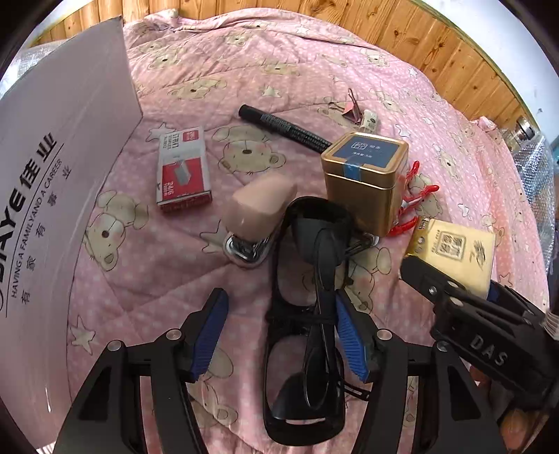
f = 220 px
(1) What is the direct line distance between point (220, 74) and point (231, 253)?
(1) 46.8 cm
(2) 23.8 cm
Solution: 2
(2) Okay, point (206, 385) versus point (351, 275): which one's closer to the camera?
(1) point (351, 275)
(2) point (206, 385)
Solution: 2
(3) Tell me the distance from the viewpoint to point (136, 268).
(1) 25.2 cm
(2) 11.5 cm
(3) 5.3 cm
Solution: 2
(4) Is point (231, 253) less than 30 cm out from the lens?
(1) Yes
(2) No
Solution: 1
